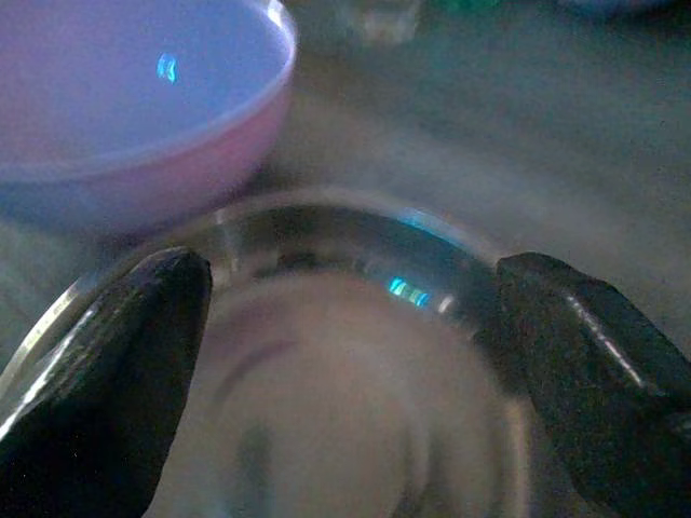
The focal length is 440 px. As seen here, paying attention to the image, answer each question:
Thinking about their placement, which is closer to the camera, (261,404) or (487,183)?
(261,404)

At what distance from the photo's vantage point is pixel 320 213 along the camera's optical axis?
0.18 meters

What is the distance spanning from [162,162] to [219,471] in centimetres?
9.5

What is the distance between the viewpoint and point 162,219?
160 millimetres

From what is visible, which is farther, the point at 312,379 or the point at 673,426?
the point at 312,379

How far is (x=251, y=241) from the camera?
0.559 feet

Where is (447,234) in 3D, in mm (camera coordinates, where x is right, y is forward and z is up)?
(40, 176, 8)

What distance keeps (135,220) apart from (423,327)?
0.11 meters

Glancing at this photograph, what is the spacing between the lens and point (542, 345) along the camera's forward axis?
0.08 m

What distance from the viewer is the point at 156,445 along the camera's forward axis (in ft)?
0.23

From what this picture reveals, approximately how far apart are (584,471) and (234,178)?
144 mm

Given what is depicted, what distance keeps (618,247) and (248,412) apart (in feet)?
0.52

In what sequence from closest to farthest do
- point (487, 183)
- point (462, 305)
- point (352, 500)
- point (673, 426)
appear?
point (673, 426)
point (352, 500)
point (462, 305)
point (487, 183)

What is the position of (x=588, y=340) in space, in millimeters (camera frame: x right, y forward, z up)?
(36, 65, -13)

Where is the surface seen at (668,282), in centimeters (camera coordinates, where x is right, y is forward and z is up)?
(12.4, 16.8, -1.0)

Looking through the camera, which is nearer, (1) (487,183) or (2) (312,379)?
(2) (312,379)

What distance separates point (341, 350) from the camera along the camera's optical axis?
14.8 cm

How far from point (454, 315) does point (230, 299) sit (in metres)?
0.08

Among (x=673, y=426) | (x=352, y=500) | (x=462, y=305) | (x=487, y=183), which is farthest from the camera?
(x=487, y=183)

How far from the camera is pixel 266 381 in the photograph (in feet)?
0.46

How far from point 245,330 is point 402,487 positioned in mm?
70

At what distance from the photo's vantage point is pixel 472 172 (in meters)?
0.21

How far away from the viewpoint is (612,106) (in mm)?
243
